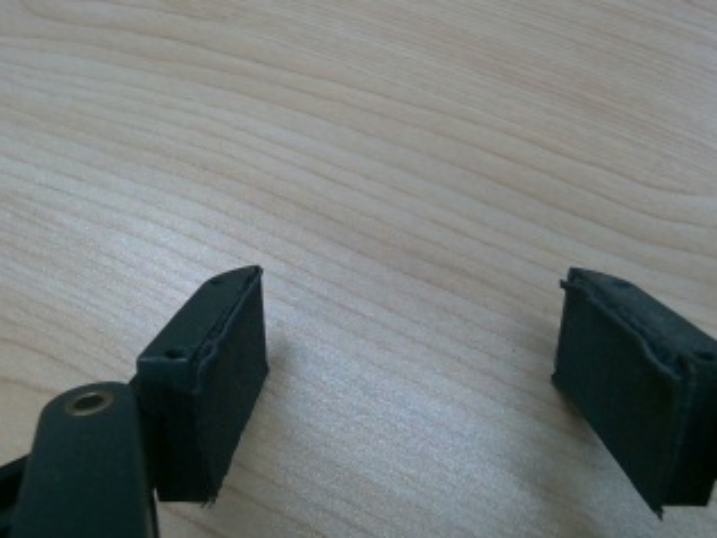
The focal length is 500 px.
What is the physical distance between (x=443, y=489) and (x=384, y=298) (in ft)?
0.14

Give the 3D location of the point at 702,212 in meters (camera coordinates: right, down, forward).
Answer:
(0.089, -0.015, 0.124)

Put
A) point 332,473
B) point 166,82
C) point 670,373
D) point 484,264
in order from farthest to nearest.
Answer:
point 166,82 → point 484,264 → point 332,473 → point 670,373

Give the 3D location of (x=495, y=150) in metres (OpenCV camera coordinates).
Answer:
(0.038, -0.033, 0.136)

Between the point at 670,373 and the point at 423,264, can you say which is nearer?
the point at 670,373

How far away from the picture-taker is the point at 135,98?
150mm

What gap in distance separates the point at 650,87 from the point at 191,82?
5.55 inches

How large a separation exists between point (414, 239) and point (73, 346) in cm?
8.2

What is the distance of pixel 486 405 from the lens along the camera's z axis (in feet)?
0.33

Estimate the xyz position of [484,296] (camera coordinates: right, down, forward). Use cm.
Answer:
(2.9, 0.6, 11.4)

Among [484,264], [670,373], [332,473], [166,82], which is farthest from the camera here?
[166,82]

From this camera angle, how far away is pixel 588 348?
79 mm

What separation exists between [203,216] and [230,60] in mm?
62

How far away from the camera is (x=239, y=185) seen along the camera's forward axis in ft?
0.43

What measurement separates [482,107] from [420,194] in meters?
0.04

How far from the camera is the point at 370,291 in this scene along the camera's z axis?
116mm

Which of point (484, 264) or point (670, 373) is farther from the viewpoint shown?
point (484, 264)

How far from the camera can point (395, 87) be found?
0.15 metres

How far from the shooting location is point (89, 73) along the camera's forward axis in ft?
0.51

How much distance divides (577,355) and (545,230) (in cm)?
4.8

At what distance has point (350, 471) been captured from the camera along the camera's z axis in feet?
0.32

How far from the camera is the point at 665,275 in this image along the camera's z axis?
0.12 metres

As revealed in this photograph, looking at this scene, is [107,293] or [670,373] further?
[107,293]
